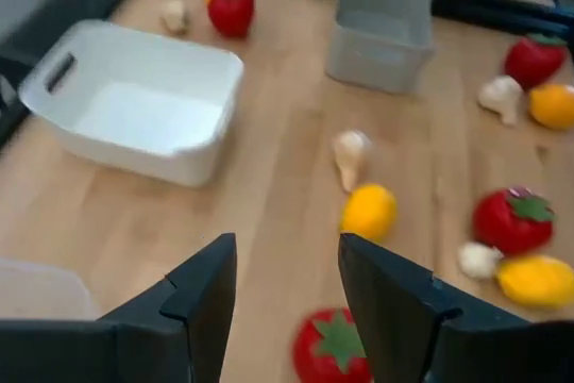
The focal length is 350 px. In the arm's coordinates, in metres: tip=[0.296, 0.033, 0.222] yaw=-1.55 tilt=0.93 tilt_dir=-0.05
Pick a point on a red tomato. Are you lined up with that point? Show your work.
Red tomato: at (334, 346)
Where the gripper would land if lowered vertically: (246, 360)
Error right in the picture ≈ 0.061 m
Error up in the picture ≈ 0.001 m
Picture right, in the arm's axes = (cos(yaw), sin(yaw)) = (cos(-1.55), sin(-1.55)) = (0.021, -1.000)
Picture up, in the arm's axes = (-sin(yaw), cos(yaw)) = (1.000, 0.021)
Move = error right × picture right + error up × picture up = 0.061 × (0.021, -1.000) + 0.001 × (1.000, 0.021) = (0.002, -0.061) m
Target = tip + move = (0.296, 0.033) + (0.002, -0.061) = (0.298, -0.028) m
Distance to move = √(0.002² + (-0.061)²) = 0.061 m
Lined up (within 0.02 m)? 0.061 ≥ 0.02, so no
